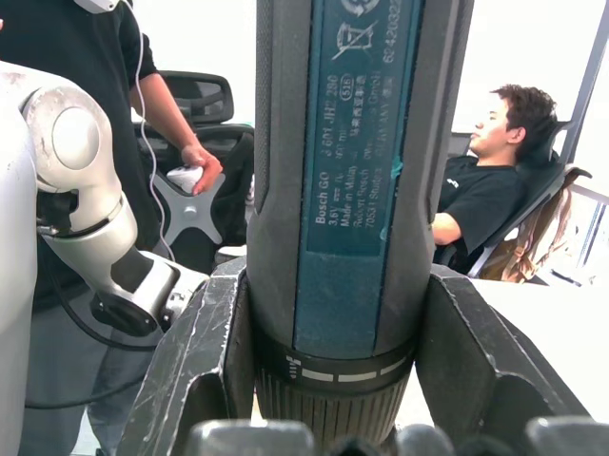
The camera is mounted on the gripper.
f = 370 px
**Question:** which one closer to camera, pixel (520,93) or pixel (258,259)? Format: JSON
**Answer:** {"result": "pixel (258,259)"}

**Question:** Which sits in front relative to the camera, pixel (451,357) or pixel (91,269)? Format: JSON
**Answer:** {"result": "pixel (451,357)"}

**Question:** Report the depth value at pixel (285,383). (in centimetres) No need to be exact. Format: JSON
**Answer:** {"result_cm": 8}

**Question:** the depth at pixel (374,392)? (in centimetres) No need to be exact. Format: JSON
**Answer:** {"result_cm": 8}

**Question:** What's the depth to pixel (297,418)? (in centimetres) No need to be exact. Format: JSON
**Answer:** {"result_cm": 8}

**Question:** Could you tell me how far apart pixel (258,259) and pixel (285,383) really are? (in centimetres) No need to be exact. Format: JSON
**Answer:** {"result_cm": 3}

